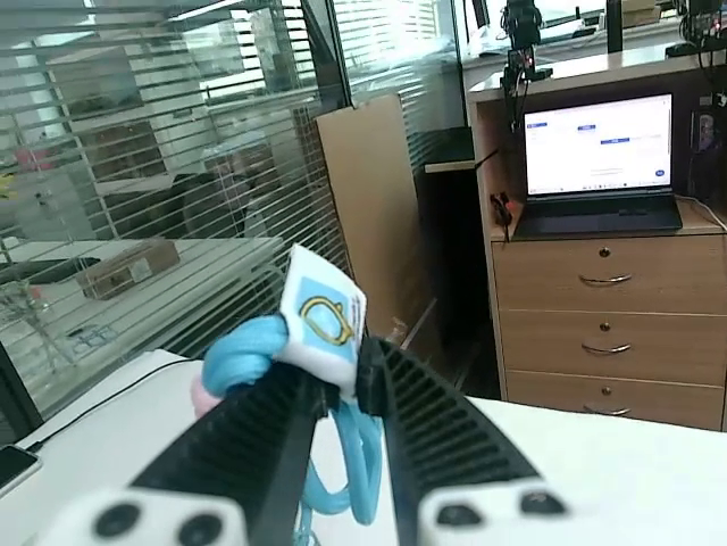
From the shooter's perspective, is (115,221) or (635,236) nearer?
(115,221)

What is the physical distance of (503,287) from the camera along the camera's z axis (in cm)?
137.3

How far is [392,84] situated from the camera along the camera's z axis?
147.7cm

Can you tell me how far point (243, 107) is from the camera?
102.4cm

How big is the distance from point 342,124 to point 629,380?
962 millimetres

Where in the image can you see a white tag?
(324,308)

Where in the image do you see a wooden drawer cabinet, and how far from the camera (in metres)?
(601, 329), 1.293 metres

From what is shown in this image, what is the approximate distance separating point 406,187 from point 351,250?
344mm

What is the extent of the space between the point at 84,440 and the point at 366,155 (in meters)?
0.91

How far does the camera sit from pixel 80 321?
0.78 meters

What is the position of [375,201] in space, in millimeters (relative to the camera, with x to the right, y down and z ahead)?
(45, -174, 1372)

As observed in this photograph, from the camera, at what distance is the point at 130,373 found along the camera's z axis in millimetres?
799

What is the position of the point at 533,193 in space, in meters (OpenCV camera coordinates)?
(0.499, -0.208, 1.470)

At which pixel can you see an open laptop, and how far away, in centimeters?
[596,160], 135.1 centimeters

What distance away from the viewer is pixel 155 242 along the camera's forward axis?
88.0 cm

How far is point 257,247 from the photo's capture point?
107.0 cm

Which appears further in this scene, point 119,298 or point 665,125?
point 665,125

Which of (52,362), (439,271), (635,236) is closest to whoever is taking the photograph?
(52,362)

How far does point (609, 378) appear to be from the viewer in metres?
1.32

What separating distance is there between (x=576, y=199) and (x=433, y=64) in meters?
0.65
